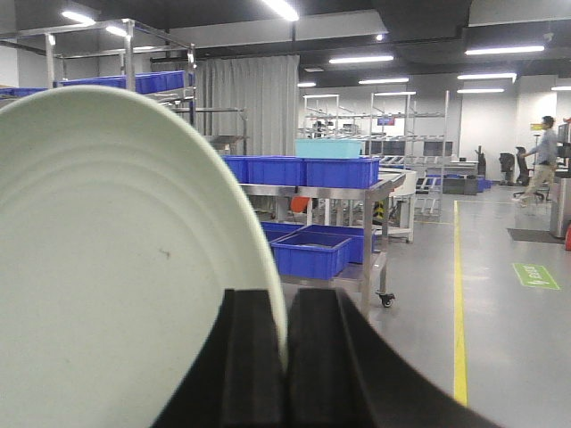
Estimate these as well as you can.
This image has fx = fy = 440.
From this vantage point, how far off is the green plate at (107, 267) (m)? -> 0.168 metres
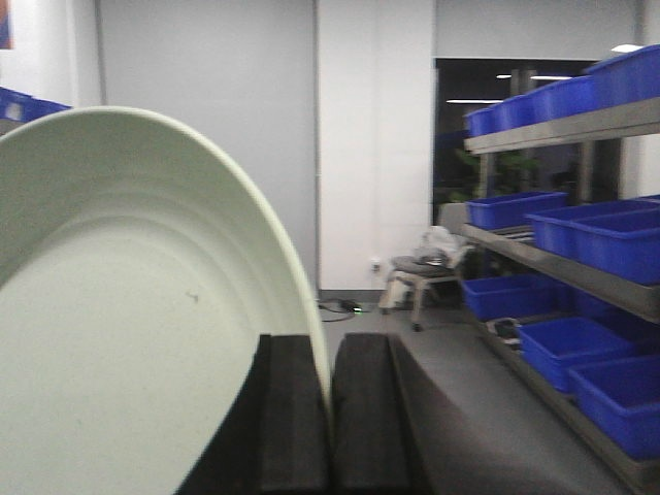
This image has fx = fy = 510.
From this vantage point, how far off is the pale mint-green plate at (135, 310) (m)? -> 0.167 metres
